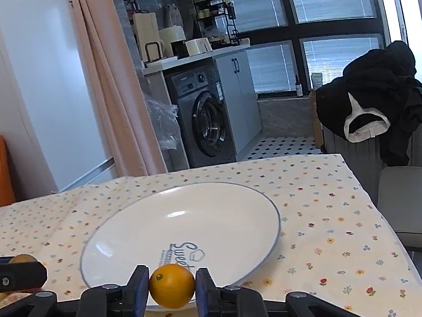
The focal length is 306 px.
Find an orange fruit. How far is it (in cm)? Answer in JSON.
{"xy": [171, 285], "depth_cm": 12.7}
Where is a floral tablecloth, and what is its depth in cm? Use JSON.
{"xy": [349, 241], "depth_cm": 26.8}
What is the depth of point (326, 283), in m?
0.234
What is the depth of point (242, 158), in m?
2.390
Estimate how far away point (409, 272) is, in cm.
20.4
